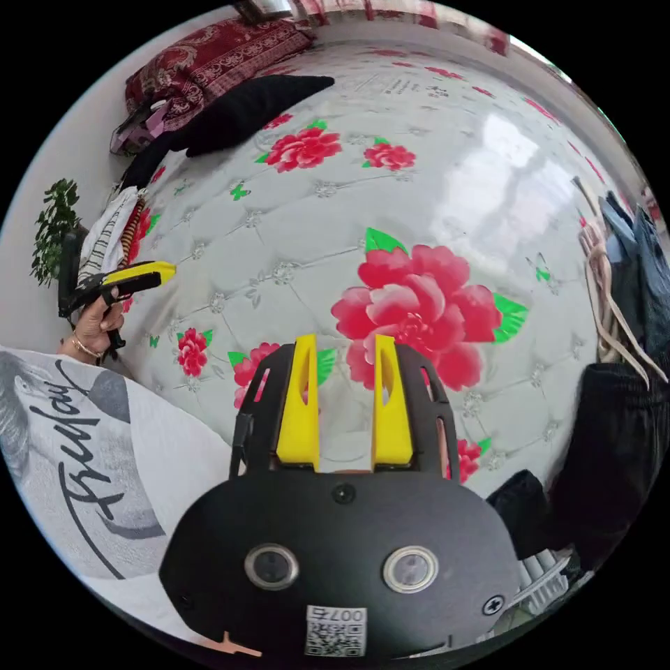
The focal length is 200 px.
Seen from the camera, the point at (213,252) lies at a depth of 12.9 inches.
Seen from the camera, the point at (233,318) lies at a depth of 12.4 inches.
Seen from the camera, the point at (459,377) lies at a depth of 9.8 inches.
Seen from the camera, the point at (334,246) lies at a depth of 11.2 inches.
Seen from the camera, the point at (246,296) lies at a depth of 12.3 inches.
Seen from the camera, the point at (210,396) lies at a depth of 12.7 inches.
